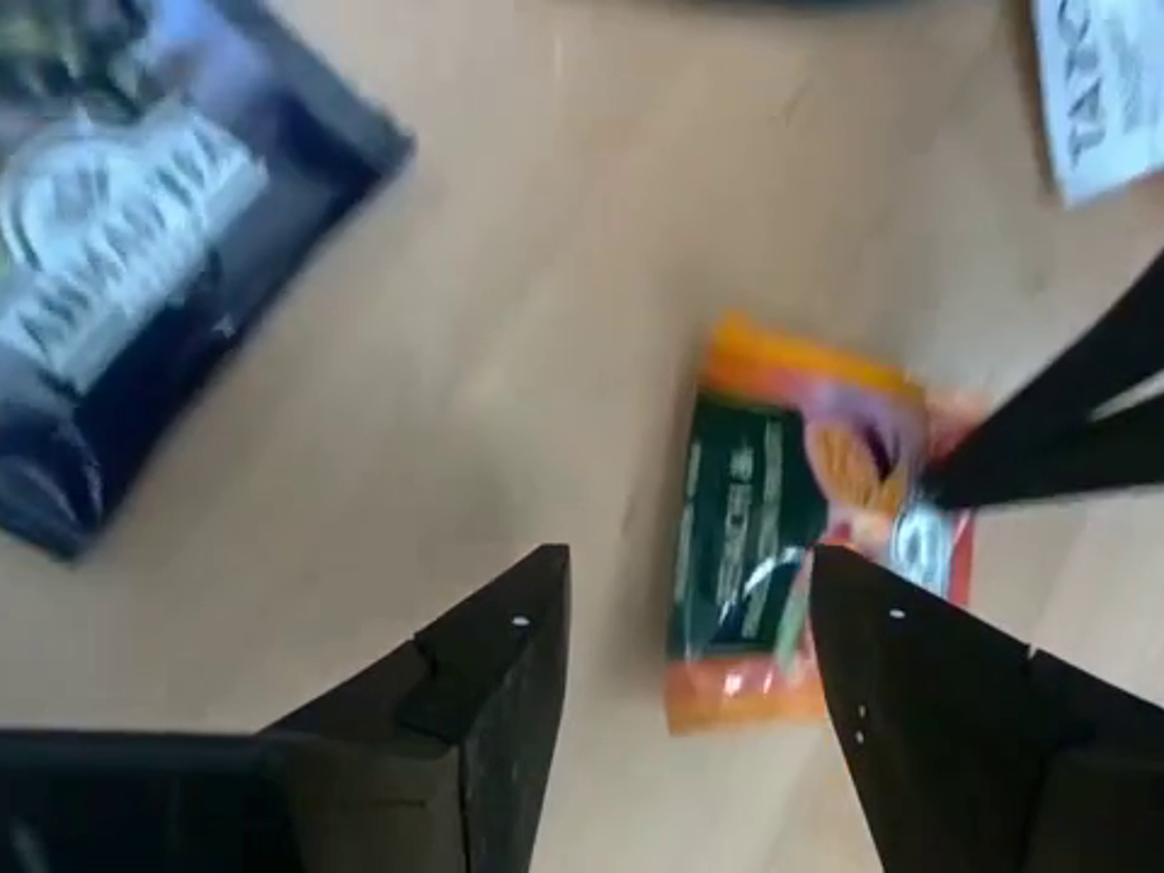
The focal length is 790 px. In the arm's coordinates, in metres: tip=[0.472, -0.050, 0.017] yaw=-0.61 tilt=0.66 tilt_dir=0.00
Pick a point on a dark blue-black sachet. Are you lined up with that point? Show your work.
Dark blue-black sachet: at (59, 243)
Spot straight below the gripper: (613, 568)
Error right in the picture ~ -0.071 m
Error up in the picture ~ 0.041 m
Picture right, in the arm's axes = (cos(yaw), sin(yaw)) = (cos(-0.61), sin(-0.61)) = (0.820, -0.573)
Picture up, in the arm's axes = (-sin(yaw), cos(yaw)) = (0.573, 0.820)
Move = error right * picture right + error up * picture up = -0.071 * (0.820, -0.573) + 0.041 * (0.573, 0.820) = (-0.035, 0.074) m
Target = tip + move = (0.472, -0.050) + (-0.035, 0.074) = (0.437, 0.024) m
Distance to move = sqrt((-0.035)**2 + 0.074**2) = 0.082 m
Lined up (within 0.02 m)? 0.082 >= 0.02, so no
